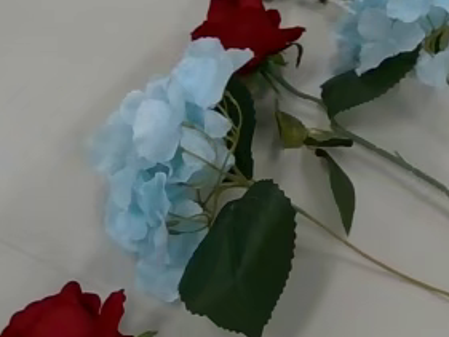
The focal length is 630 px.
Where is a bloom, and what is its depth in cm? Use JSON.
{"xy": [243, 18], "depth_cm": 49.6}
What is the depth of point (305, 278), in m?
0.453
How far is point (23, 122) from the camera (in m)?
0.467
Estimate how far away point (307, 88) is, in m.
0.554
